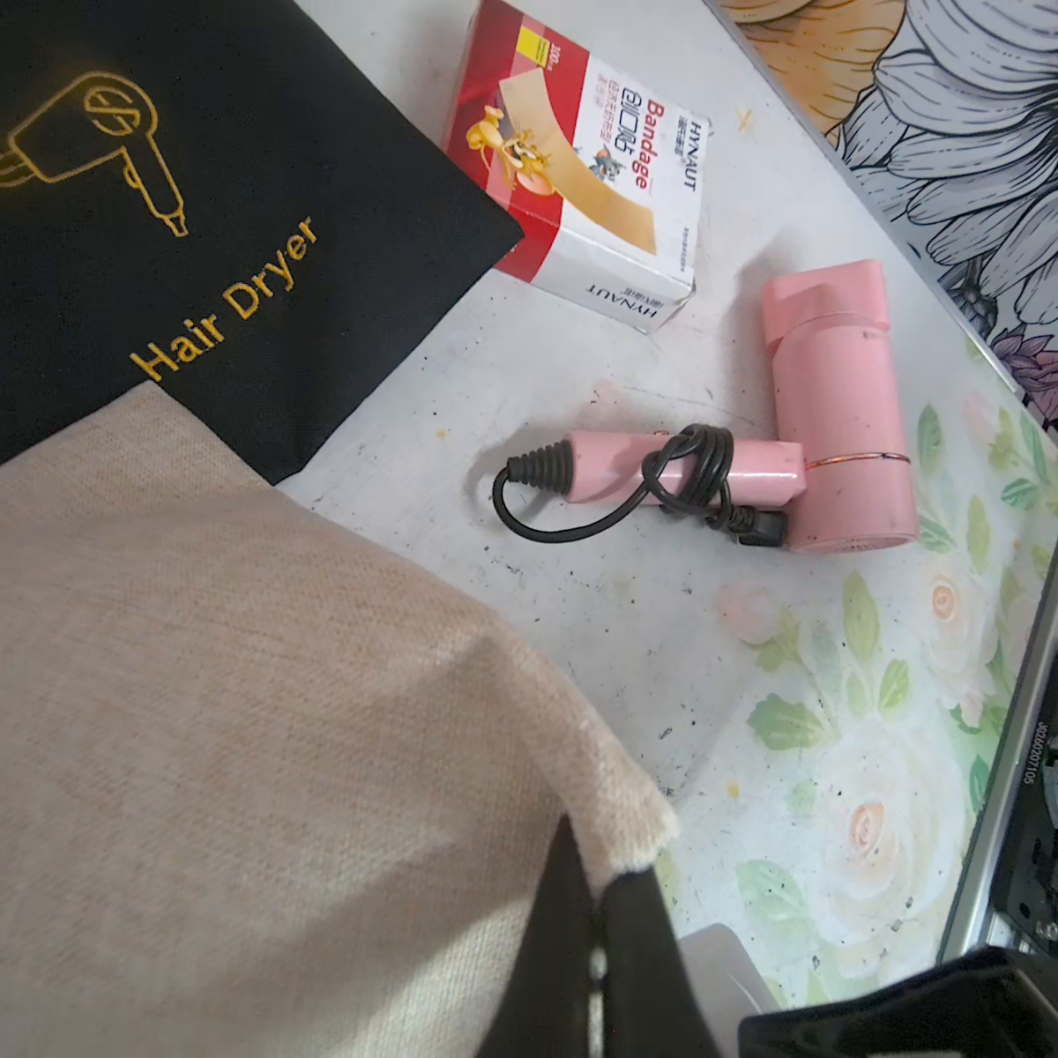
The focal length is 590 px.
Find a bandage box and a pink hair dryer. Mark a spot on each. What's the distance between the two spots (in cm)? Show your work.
Bandage box: at (583, 152), depth ≈ 29.6 cm
Pink hair dryer: at (818, 490), depth ≈ 31.7 cm
Difference in the image plane ≈ 20.1 cm
Depth difference = 31.7 - 29.6 = 2.1 cm
Straight-line distance = √(difference in the image plane² + depth difference²) = √(20.1² + 2.1²) = 20.2 cm
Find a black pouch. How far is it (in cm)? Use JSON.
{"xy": [89, 196], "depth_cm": 23.5}
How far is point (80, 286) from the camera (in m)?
0.229
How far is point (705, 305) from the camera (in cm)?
36.8
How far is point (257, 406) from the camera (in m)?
0.246
